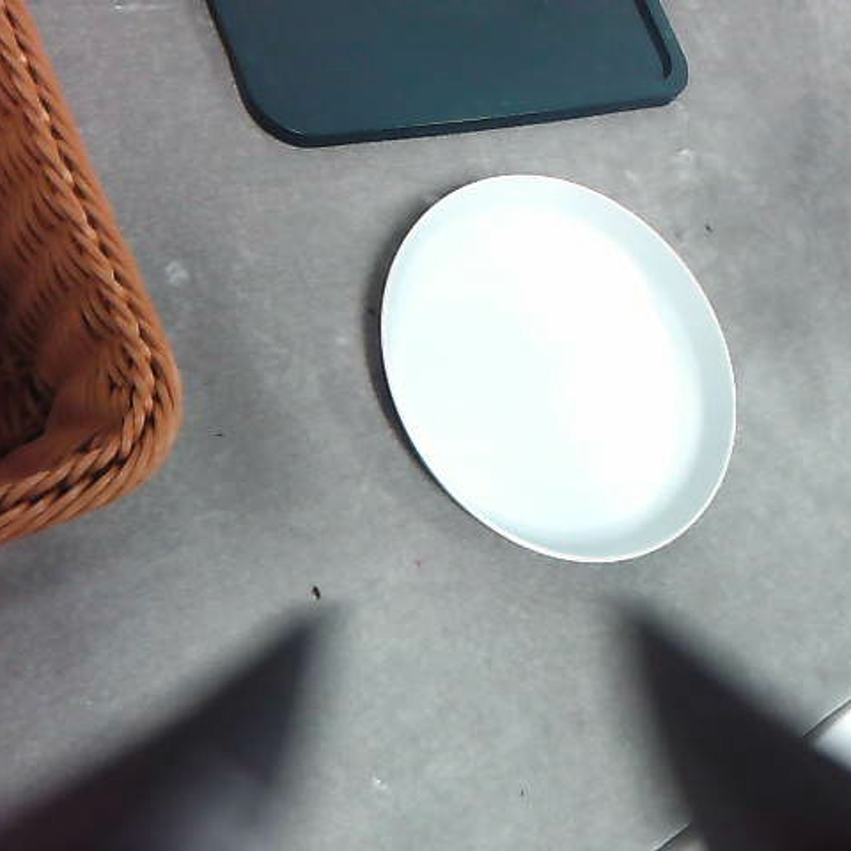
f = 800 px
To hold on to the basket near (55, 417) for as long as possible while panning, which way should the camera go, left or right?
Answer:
left
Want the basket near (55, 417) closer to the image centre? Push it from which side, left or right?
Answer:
left
